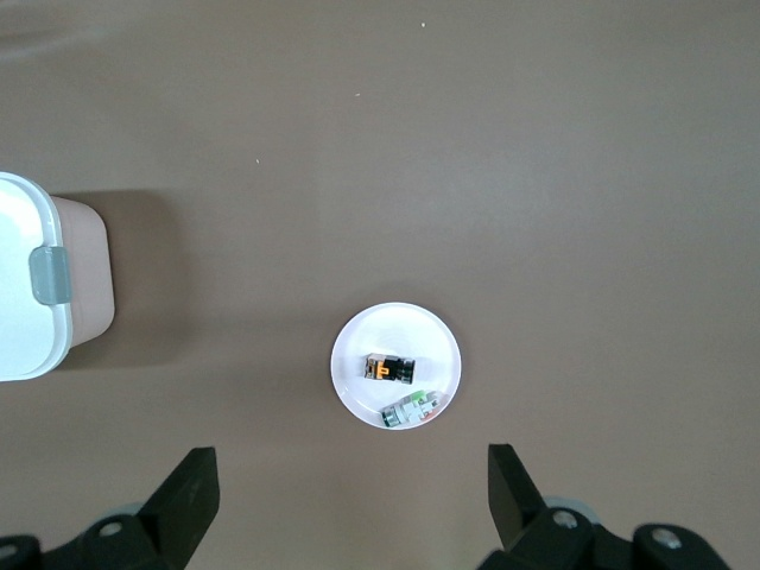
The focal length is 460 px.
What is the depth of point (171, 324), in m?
0.671
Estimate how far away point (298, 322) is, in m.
0.666
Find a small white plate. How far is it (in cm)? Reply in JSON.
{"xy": [399, 329], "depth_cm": 66.0}
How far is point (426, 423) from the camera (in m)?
0.673
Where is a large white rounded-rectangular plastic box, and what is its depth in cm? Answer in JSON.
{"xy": [56, 287], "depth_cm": 51.1}
